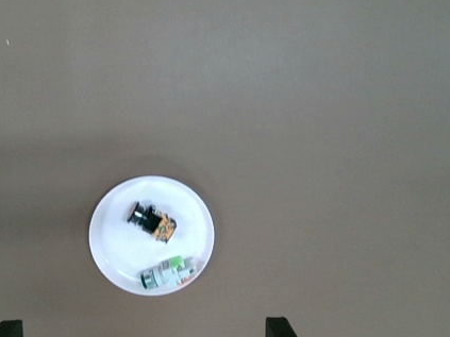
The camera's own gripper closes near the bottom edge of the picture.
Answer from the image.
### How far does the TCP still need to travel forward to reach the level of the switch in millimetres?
426

